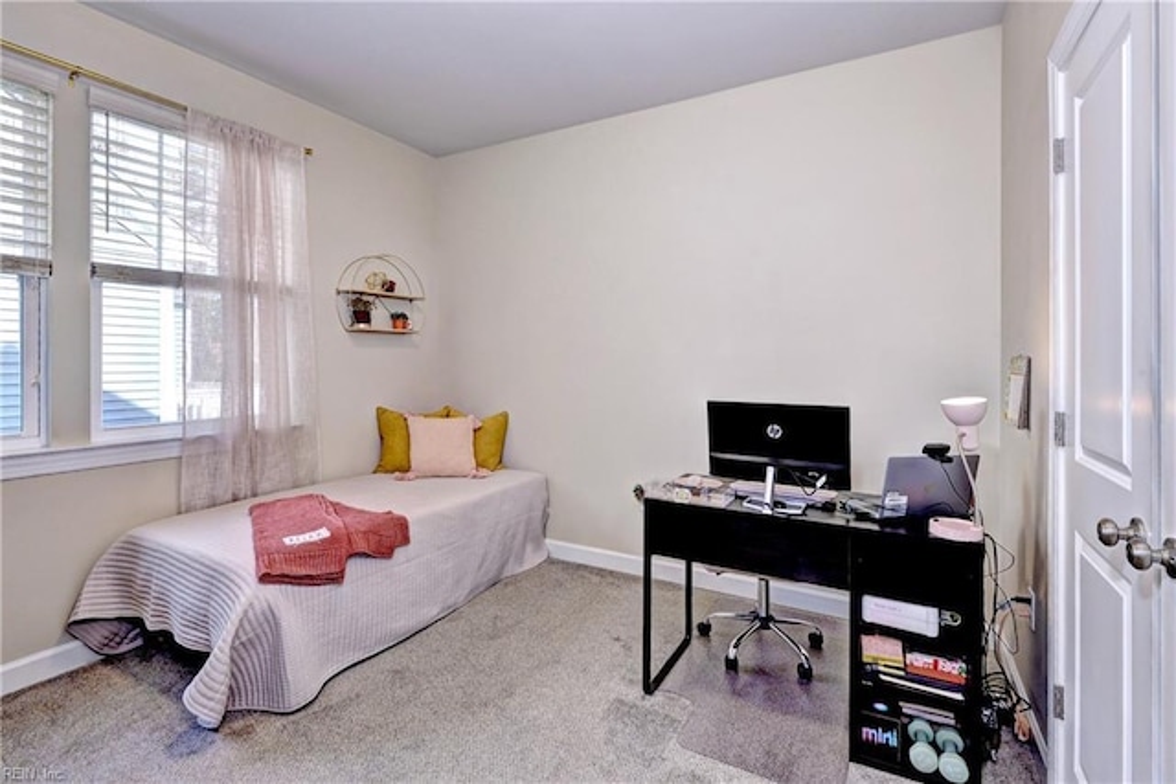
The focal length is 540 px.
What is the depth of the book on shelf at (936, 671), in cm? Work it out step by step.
Edges: (904, 662), (967, 675)
Actual size ≈ 19.4 cm
Size in the image = √((967 - 904)² + (675 - 662)²) = 64 px
Depth = focal length × actual size / size in the image = 540 × 19.4 / 64 = 163.7 cm
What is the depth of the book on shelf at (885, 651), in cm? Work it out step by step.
Edges: (861, 651), (904, 651)
Actual size ≈ 13.6 cm
Size in the image = 904 - 861 = 43 px
Depth = focal length × actual size / size in the image = 540 × 13.6 / 43 = 170.8 cm
